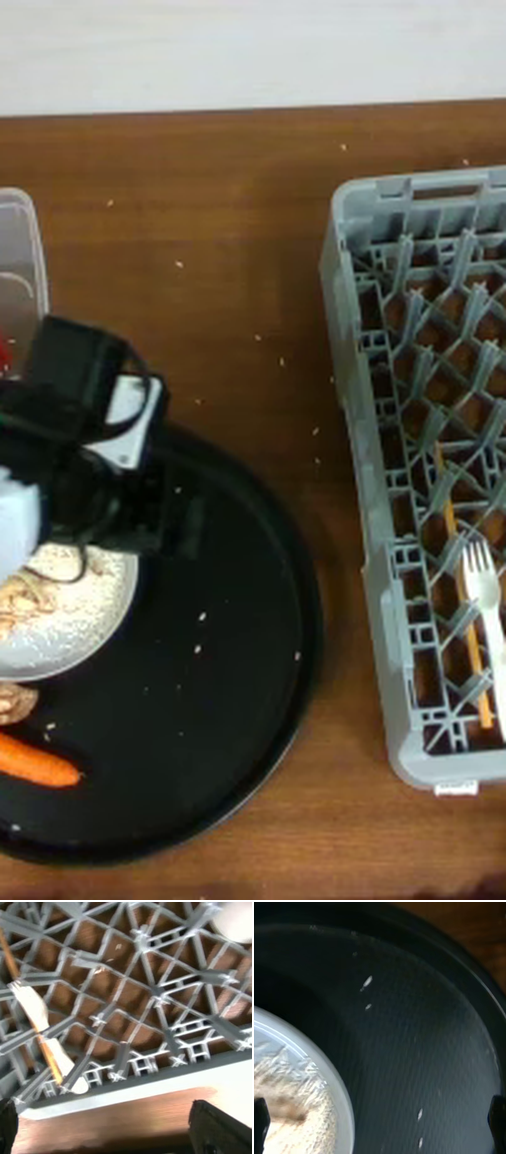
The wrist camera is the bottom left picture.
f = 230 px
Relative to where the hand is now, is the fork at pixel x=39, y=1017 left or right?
Left, I think.
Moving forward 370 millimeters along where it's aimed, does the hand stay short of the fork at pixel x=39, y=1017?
no
